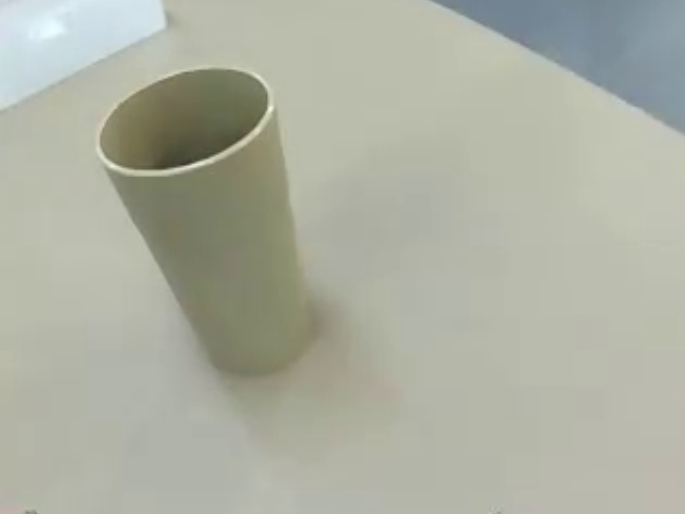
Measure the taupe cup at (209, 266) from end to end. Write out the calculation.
Physical size: about 16.4 cm
Edges: (178, 75), (227, 371)
Size in pixels = sqrt((227 - 178)^2 + (371 - 75)^2) = 300 px
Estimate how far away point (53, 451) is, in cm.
43.9
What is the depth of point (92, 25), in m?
0.725
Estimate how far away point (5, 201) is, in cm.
61.8
